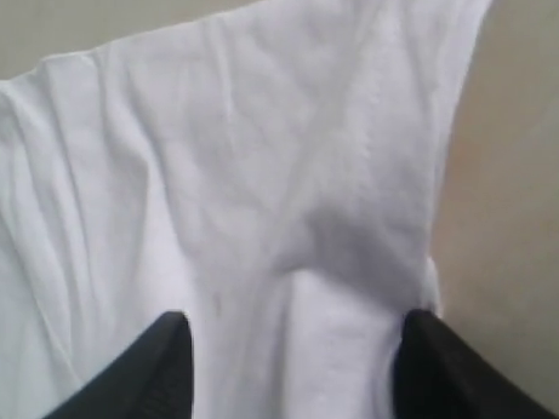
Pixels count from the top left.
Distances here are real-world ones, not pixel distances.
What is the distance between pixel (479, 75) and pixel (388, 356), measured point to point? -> roughly 2.5 in
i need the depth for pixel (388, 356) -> The camera is 5.1 in from pixel (388, 356).
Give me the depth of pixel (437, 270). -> Around 5.1 in.
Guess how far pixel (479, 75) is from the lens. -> 4.8 in, roughly.
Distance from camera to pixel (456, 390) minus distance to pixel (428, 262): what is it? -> -1.5 in.
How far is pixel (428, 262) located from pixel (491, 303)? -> Around 0.6 in, point to point.
